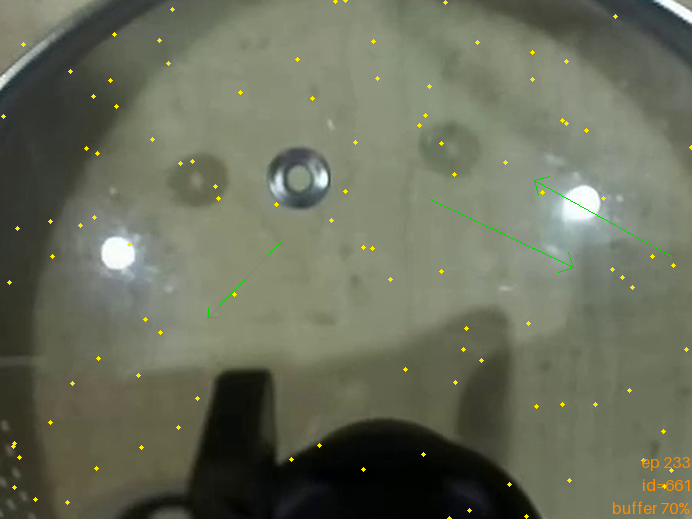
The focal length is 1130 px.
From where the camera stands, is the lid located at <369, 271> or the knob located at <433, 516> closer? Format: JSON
{"answer": "knob"}
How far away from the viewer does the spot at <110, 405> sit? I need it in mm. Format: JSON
{"answer_mm": 259}
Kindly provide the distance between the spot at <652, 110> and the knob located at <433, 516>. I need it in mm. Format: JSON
{"answer_mm": 106}
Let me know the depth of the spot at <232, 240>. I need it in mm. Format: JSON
{"answer_mm": 248}
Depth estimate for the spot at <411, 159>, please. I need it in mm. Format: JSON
{"answer_mm": 241}
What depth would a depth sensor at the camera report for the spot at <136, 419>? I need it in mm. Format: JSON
{"answer_mm": 260}
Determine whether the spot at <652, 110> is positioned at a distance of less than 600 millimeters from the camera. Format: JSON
{"answer": true}
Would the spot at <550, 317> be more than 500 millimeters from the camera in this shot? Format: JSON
{"answer": false}
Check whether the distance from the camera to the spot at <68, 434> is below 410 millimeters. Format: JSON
{"answer": true}
